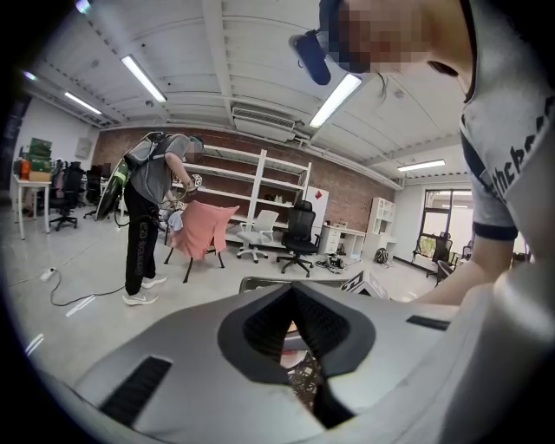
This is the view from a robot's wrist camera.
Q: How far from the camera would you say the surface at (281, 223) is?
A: 2.70 metres
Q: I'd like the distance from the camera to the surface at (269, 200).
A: 2.56 metres
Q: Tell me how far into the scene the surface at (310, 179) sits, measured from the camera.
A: 3.11 metres
